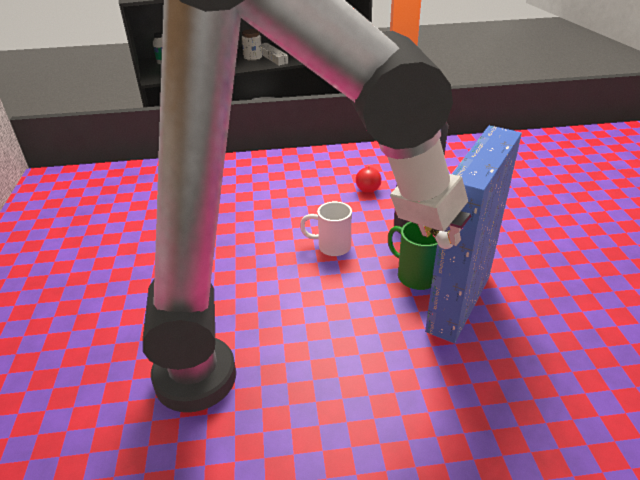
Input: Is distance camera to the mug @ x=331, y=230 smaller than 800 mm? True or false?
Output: false
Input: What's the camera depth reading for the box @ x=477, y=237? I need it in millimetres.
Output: 772
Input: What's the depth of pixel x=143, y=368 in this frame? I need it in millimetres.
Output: 865
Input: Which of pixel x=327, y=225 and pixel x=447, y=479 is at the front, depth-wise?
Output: pixel x=447, y=479
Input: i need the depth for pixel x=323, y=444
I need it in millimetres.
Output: 752
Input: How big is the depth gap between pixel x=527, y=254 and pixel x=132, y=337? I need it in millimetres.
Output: 150
